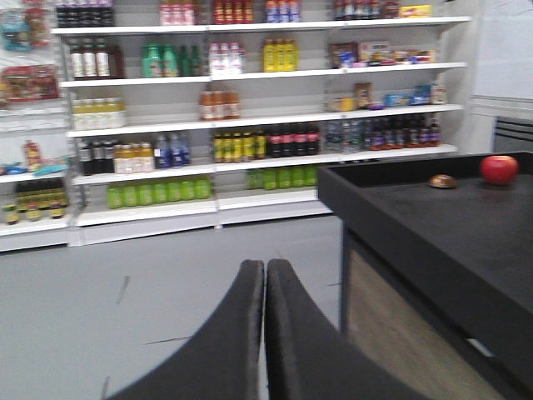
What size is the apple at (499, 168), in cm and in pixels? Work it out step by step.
Real size ≈ 8.5 cm
Edge pixels: (499, 155), (499, 184)
Size in the image = 184 - 155 = 29 px
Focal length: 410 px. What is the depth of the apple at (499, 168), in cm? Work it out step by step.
Distance from the camera = focal length * real size / size in the image = 410 * 8.5 / 29 = 120.2 cm
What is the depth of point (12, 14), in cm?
258.6
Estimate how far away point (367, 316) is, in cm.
112.7
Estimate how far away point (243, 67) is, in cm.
283.0
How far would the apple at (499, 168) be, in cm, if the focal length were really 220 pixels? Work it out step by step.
Distance from the camera = focal length * real size / size in the image = 220 * 8.5 / 29 = 64.5 cm
